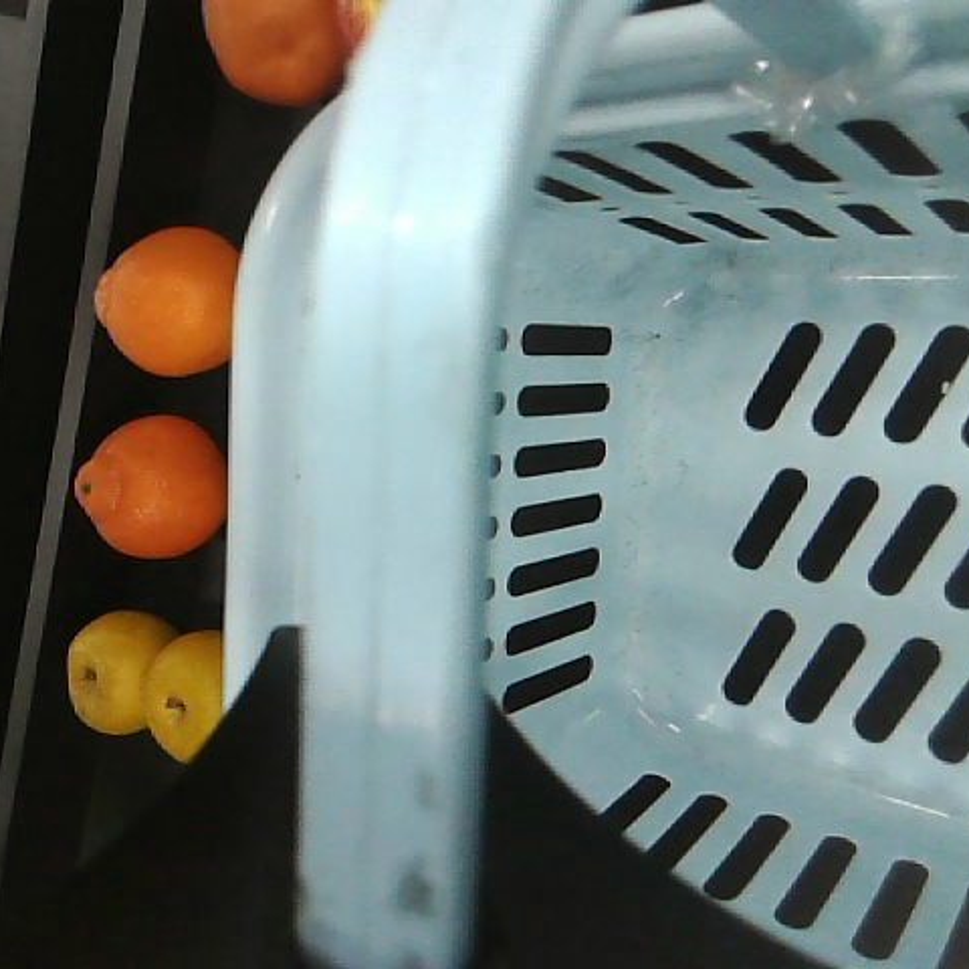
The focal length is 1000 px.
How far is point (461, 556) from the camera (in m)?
0.073
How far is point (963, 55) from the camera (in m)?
0.140
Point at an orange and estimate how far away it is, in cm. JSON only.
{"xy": [164, 301], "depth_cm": 59.9}
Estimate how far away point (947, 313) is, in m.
0.261
